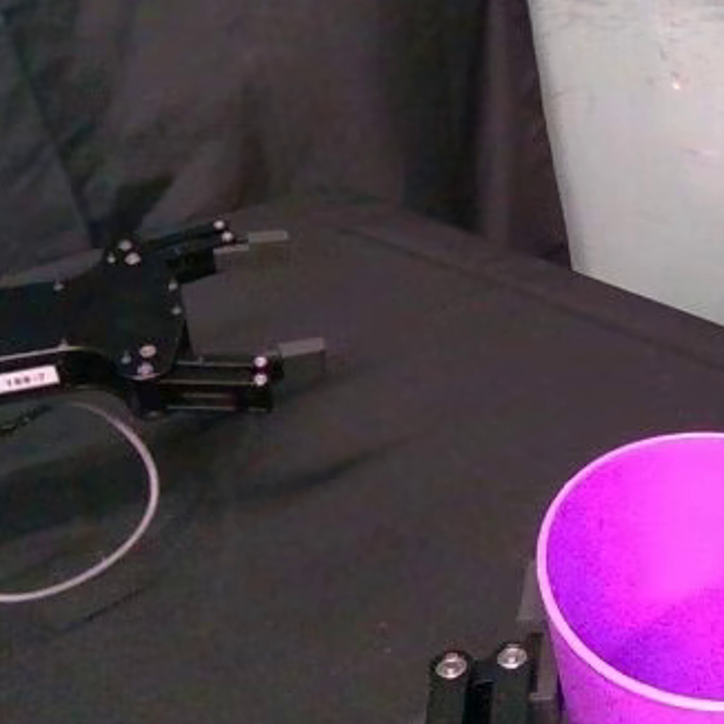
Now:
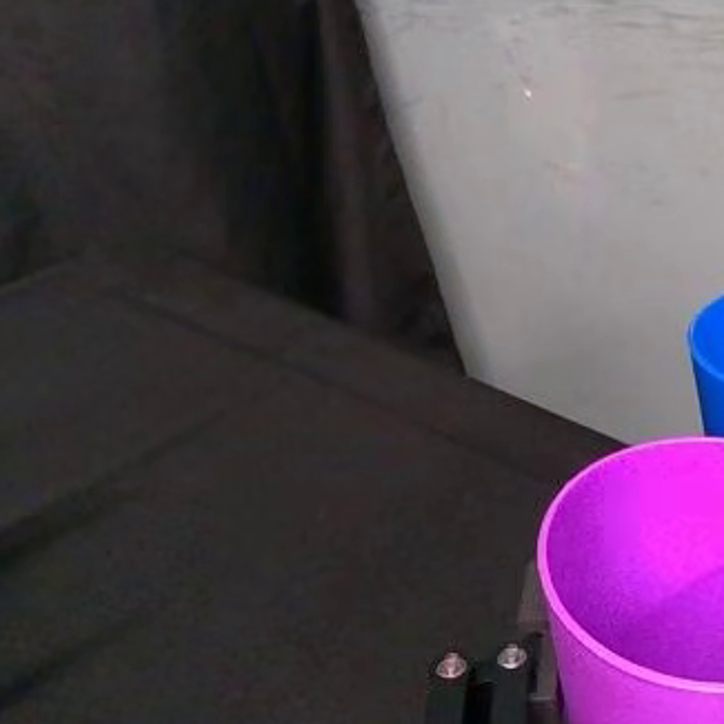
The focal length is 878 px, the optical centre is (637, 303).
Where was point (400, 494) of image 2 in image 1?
[609, 371]
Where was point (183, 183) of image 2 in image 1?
[375, 142]
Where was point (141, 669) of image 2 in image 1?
[428, 466]
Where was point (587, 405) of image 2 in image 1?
hidden
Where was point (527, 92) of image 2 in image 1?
[676, 85]
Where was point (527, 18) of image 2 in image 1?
[685, 21]
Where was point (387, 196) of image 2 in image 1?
[535, 172]
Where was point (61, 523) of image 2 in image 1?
[334, 373]
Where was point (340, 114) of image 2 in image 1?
[504, 96]
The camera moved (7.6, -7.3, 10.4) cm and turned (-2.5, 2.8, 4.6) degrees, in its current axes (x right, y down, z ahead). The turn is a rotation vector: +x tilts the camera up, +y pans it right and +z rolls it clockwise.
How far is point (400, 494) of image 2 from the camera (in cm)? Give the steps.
In image 1: (609, 371)
Lens distortion: small
Without the rotation = (609, 371) rotated by (2.5, -2.8, -4.6) degrees = (570, 336)
Shift in x = 570 − 400 = 170 px
Pixels from centre = 570 − 637 = -67 px
Depth = (focal length × move right − pixels from centre × move ahead) ÷ shift = (878 × 7.6 − (-67) × 10.4) ÷ 170 = (6672.8 − (-696.8)) ÷ 170 = 7369.6 ÷ 170 = 43.4 cm
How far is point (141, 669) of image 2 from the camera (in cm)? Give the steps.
In image 1: (428, 466)
Lens distortion: too large to triangulate
Depth by eye ≈ 35.1 cm
